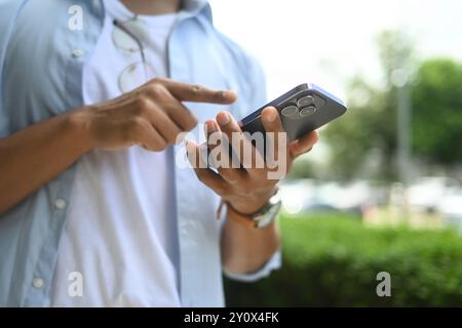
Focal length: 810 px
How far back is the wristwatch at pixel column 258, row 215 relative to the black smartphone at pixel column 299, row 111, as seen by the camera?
~0.170 metres.

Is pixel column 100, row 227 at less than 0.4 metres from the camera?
No.

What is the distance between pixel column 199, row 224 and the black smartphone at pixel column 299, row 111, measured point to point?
~0.227 metres.

